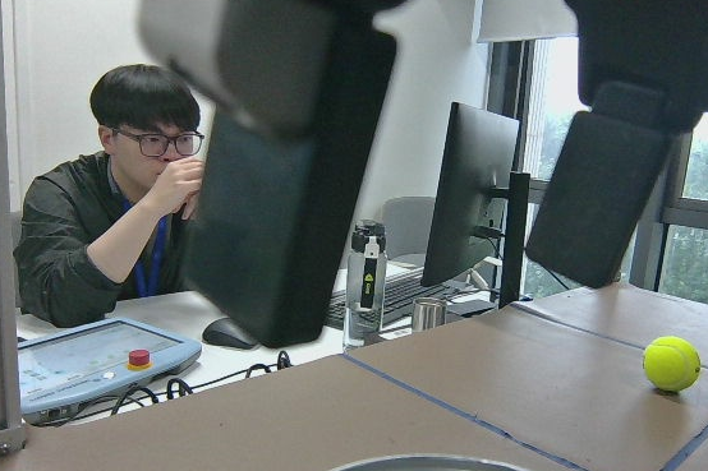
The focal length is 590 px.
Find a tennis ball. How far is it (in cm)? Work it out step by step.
Location: (670, 358)
Edges: (671, 336), (671, 391)
Span in pixels = 391 - 336 = 55 px
Physical span ~ 6.7 cm
Distance from the camera = focal length * physical span / span in pixels = 590 * 6.7 / 55 = 71.9 cm
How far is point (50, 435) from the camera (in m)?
0.527
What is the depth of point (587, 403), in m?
0.690
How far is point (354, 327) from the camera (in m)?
1.059
